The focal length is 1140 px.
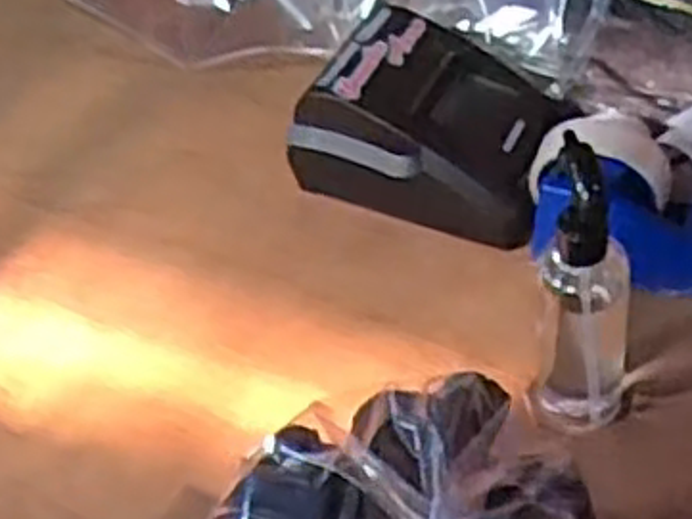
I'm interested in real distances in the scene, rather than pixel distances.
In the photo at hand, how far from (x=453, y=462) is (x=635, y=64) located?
53.1 cm

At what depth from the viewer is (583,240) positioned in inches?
21.94

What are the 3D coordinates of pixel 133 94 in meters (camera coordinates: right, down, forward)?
(-0.171, -0.133, 0.945)

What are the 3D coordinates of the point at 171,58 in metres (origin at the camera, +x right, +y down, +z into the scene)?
(-0.142, -0.165, 0.955)

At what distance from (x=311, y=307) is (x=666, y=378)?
0.241 metres

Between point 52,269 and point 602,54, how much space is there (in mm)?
425

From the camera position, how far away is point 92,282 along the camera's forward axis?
812 mm

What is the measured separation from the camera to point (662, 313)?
0.723 m

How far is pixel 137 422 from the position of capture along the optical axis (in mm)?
727

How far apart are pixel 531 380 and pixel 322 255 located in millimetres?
185

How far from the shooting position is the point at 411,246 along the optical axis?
30.99 inches

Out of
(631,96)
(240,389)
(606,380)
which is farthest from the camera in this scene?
(631,96)

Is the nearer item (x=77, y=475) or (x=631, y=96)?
(x=77, y=475)

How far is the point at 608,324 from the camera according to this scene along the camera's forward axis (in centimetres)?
63.3

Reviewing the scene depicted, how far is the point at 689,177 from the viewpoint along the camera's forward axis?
28.70 inches

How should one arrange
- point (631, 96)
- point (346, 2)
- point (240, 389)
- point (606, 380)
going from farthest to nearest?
point (346, 2), point (631, 96), point (240, 389), point (606, 380)

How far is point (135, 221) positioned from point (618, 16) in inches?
15.21

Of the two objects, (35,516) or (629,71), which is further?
(629,71)

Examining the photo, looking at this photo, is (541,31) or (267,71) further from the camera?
(267,71)

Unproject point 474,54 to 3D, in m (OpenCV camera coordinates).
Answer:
(0.091, -0.146, 0.805)

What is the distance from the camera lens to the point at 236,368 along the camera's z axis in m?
0.739

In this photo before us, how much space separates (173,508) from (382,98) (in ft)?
0.960

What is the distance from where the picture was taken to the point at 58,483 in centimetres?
70.8
